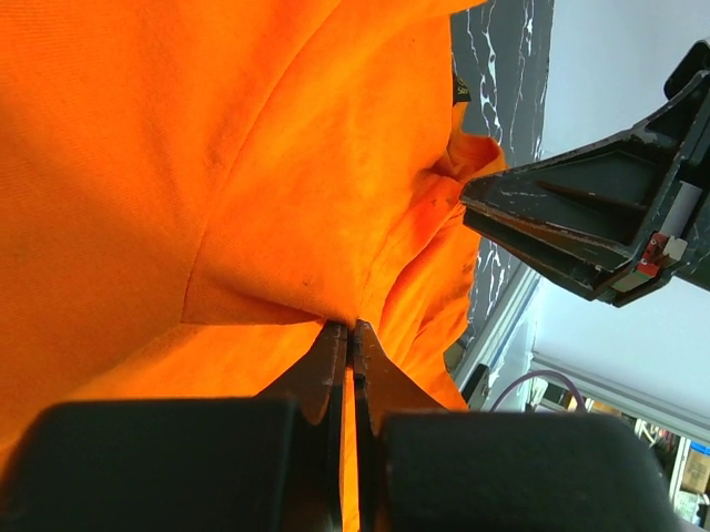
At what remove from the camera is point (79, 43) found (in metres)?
0.09

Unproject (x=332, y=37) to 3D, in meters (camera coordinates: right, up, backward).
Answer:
(-0.008, 0.073, -0.135)

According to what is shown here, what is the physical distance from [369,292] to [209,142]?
4.26 inches

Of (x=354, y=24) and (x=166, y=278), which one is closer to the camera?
(x=166, y=278)

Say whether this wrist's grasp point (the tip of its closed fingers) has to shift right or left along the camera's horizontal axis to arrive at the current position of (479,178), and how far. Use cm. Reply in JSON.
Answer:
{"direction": "right", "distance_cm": 6.3}

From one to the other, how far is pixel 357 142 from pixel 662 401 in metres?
0.74

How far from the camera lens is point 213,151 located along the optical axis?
11.7 centimetres

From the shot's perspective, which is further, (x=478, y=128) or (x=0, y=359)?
(x=478, y=128)

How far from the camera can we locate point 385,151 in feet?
0.60

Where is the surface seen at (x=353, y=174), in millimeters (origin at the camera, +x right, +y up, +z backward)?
(-1, 37, -169)

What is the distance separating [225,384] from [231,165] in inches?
2.99

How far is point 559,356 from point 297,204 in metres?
0.69

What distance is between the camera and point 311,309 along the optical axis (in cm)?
15.6

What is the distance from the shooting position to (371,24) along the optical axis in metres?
0.14

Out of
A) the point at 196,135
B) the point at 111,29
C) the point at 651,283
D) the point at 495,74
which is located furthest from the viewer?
the point at 495,74

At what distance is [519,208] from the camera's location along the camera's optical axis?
0.20m

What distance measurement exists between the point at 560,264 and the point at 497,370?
339mm

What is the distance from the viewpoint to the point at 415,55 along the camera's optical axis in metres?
0.18

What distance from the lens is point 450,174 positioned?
238 millimetres

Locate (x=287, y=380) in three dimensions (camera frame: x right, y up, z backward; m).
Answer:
(-0.014, -0.022, -0.087)

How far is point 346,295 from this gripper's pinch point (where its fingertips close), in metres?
0.03

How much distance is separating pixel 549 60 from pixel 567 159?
240mm

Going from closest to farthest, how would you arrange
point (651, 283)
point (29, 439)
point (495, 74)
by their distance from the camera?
point (29, 439), point (651, 283), point (495, 74)

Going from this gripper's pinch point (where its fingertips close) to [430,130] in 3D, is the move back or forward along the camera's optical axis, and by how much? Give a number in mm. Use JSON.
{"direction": "forward", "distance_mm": 54}

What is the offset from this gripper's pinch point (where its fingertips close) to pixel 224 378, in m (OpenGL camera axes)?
(-0.044, -0.018, -0.001)

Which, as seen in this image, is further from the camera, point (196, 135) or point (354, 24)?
point (354, 24)

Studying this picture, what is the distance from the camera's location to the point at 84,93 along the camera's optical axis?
0.09 metres
